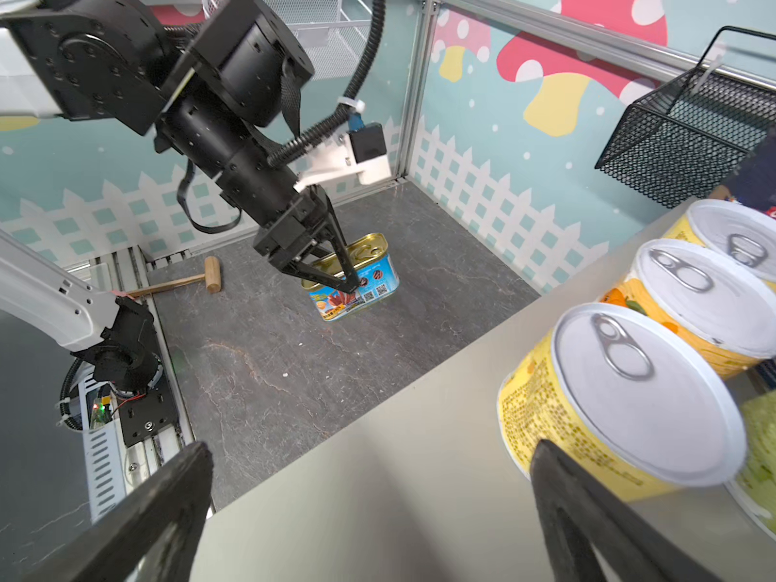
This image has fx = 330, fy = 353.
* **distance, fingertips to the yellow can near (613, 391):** 11.1 cm.
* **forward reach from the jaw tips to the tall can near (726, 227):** 14.6 cm.
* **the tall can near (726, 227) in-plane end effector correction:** 24.1 cm to the right, 1.8 cm up.
